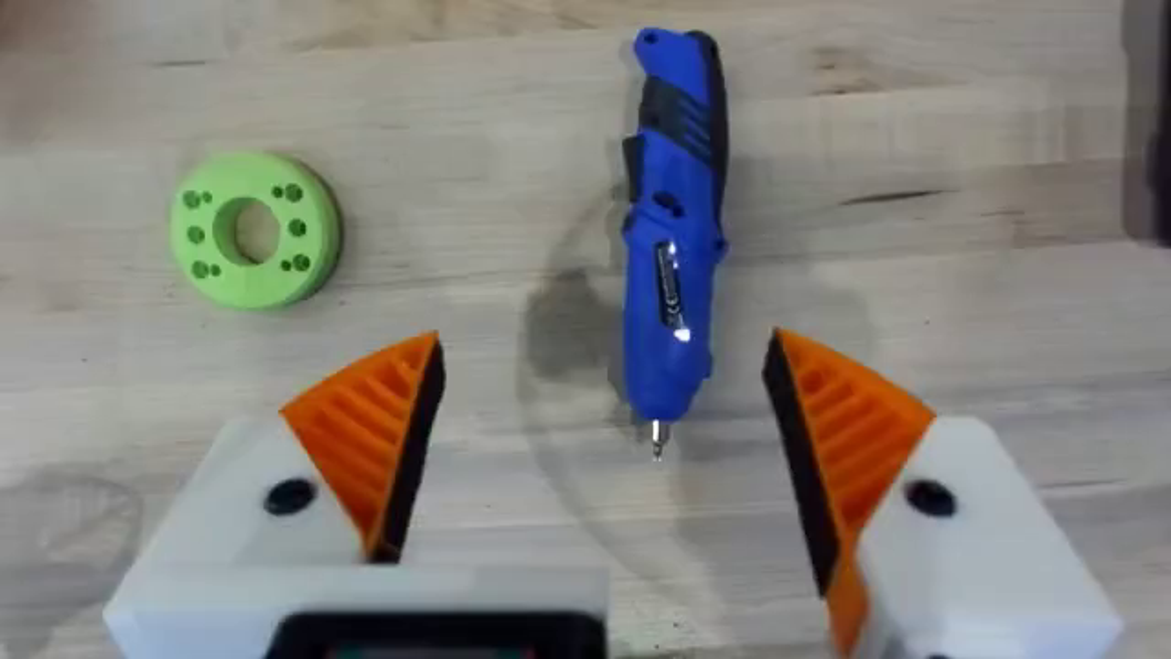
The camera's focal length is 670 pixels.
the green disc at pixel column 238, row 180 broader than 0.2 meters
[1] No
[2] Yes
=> [1] No
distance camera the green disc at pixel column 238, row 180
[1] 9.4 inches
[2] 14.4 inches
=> [2] 14.4 inches
